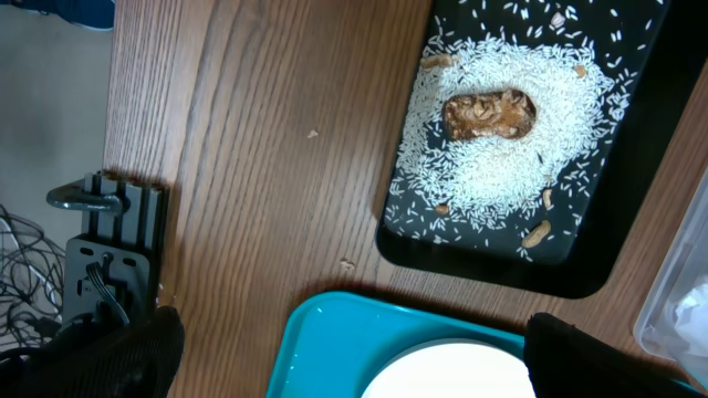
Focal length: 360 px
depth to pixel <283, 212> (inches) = 12
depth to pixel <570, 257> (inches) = 12
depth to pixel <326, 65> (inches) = 11
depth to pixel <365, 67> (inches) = 11
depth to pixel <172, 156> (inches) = 12
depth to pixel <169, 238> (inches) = 13
